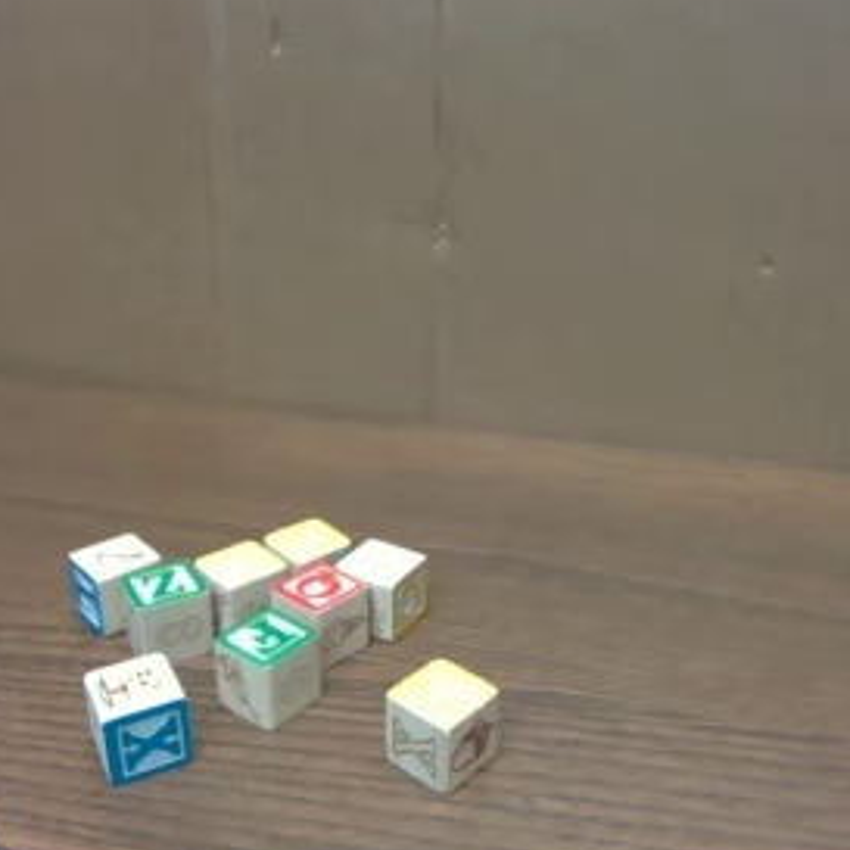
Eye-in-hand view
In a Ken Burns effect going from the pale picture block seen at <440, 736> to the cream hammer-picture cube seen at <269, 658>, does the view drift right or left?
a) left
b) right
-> a
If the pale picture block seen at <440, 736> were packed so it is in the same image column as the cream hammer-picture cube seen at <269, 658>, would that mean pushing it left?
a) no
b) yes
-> b
